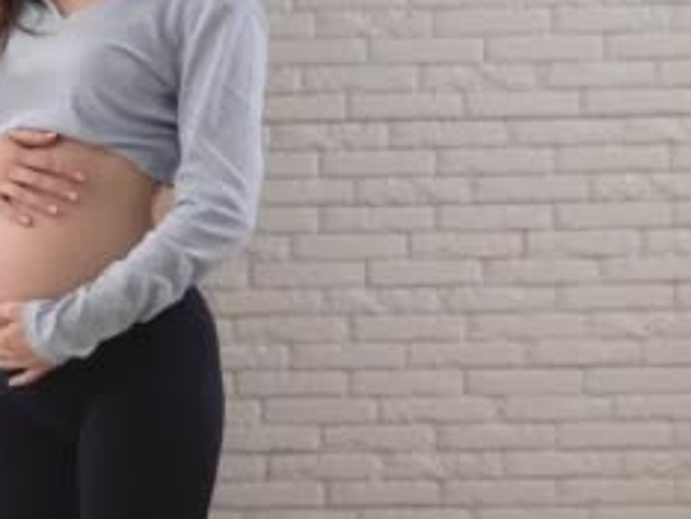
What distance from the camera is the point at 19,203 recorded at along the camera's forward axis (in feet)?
6.02

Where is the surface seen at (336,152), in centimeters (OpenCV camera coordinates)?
(-2, -22, 378)

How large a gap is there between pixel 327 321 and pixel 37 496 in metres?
2.01

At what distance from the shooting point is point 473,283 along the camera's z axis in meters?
3.78

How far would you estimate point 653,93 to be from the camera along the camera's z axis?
372 centimetres

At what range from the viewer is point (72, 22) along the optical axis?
72.0 inches

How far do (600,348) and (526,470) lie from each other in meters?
0.30

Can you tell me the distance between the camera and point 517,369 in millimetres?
3790

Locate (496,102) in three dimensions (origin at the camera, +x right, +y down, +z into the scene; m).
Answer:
(0.31, -0.32, 3.74)

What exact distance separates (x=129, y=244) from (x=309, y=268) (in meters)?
1.97

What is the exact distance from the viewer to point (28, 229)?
185 cm

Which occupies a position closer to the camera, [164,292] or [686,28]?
[164,292]

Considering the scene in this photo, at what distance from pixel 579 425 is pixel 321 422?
535 mm

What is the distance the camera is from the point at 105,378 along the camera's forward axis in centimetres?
177

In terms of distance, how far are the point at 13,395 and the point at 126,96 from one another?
1.03ft

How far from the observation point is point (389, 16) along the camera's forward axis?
3744mm

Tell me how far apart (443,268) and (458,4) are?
21.4 inches

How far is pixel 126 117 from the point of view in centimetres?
182

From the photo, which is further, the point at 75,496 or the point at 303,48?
the point at 303,48

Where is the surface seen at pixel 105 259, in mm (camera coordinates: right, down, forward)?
(-240, 0, 1839)

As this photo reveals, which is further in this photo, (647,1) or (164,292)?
(647,1)
